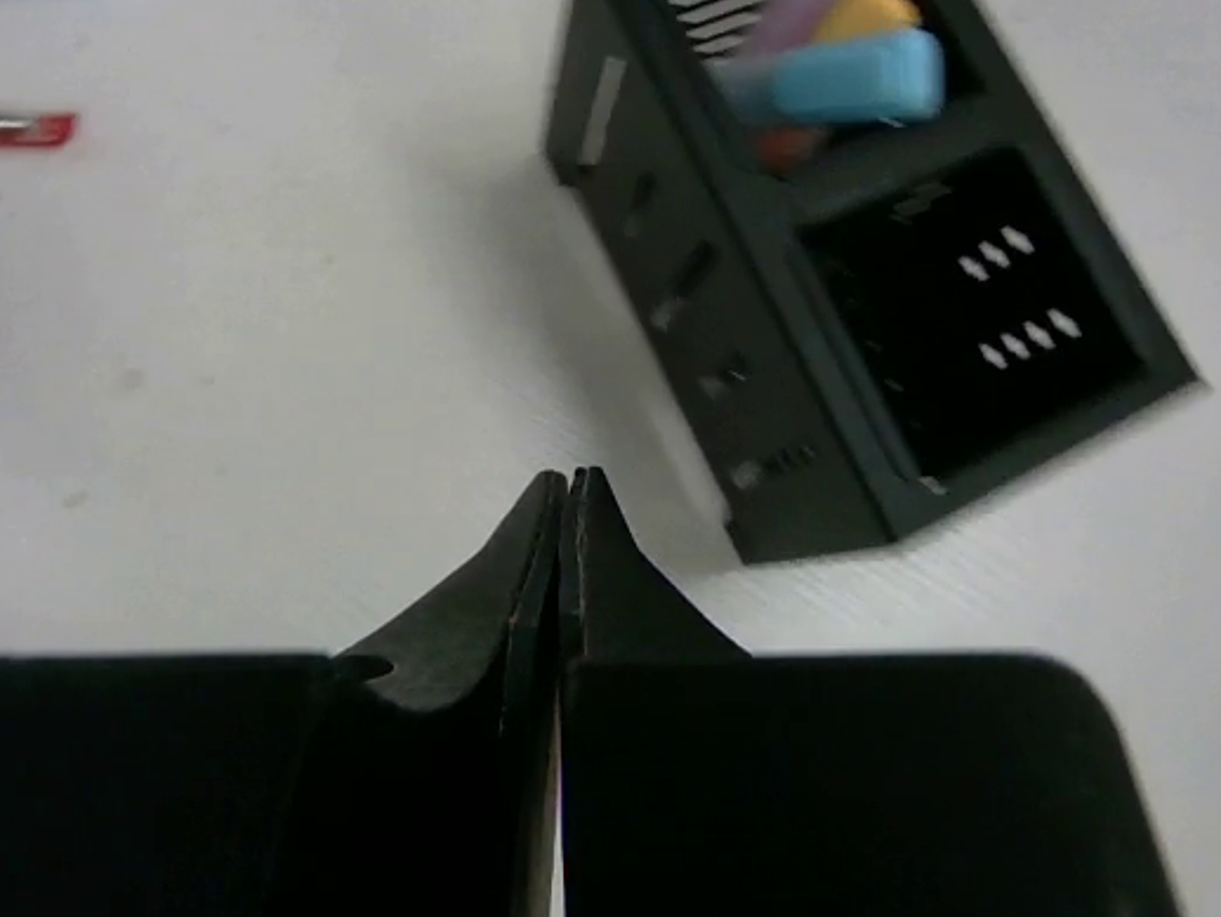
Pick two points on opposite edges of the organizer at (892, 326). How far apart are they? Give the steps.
Physical span: about 15.0 cm
Edge pixels: (628, 294), (1028, 94)
Span in the image = sqrt((1028 - 628)^2 + (294 - 94)^2) = 447 px
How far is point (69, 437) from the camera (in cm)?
33.0
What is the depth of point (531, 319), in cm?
36.6
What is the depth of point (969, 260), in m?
0.304
